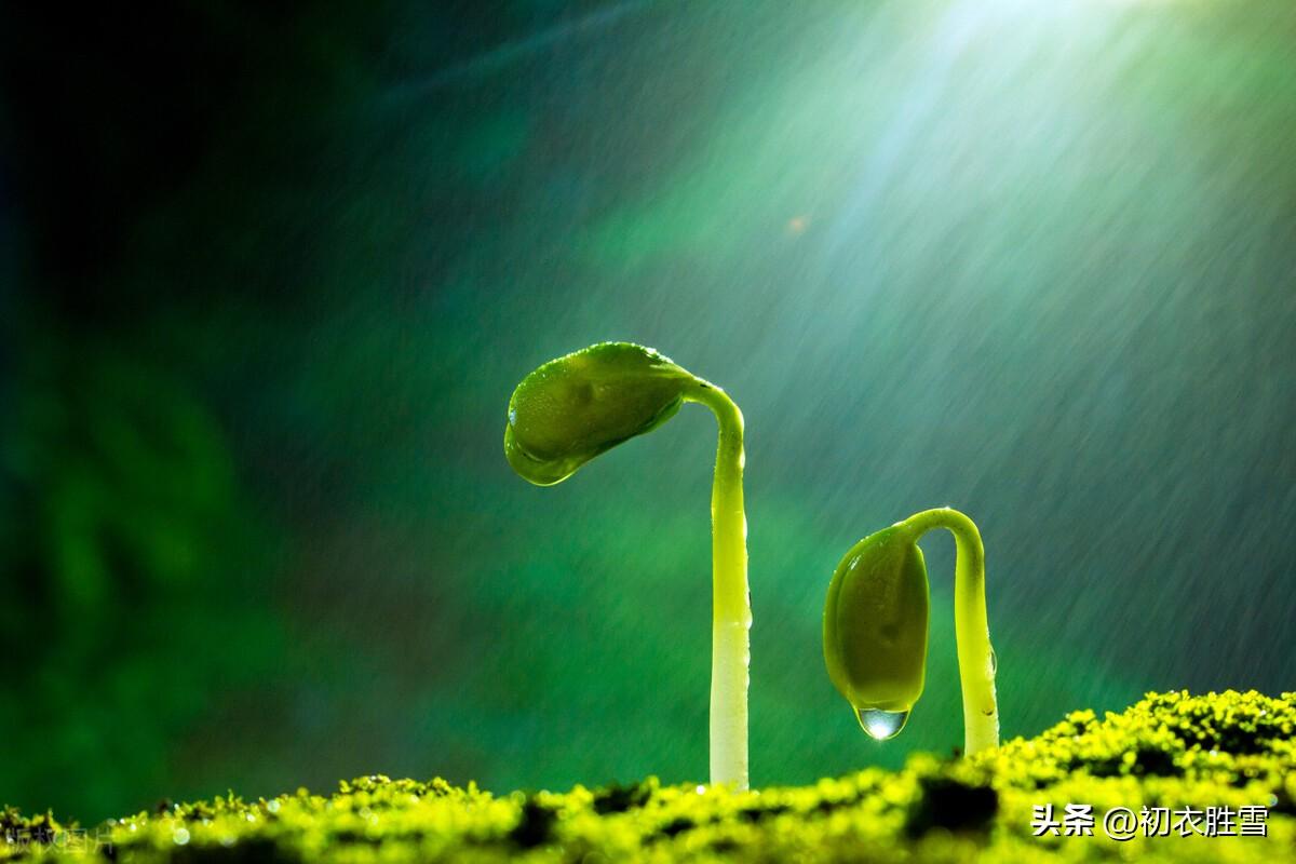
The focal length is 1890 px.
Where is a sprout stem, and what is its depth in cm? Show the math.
Location: (727, 592)
Edges: (715, 387), (734, 786)
Apparent size = sqrt((734 - 715)^2 + (786 - 387)^2) = 399 px
Actual size: about 3.4 cm
Depth = focal length * actual size / apparent size = 1890 * 3.4 / 399 = 16.1 cm
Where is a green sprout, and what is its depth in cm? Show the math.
Location: (624, 413)
Edges: (582, 350), (745, 785)
Apparent size = sqrt((745 - 582)^2 + (785 - 350)^2) = 465 px
Actual size: about 4.0 cm
Depth = focal length * actual size / apparent size = 1890 * 4.0 / 465 = 16.3 cm
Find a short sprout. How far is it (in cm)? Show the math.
Location: (901, 628)
Edges: (895, 524), (968, 754)
Apparent size = sqrt((968 - 895)^2 + (754 - 524)^2) = 241 px
Actual size: about 2.1 cm
Depth = focal length * actual size / apparent size = 1890 * 2.1 / 241 = 16.5 cm
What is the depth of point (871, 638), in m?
0.165
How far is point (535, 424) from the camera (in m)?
0.164
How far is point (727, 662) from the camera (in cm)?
16.0
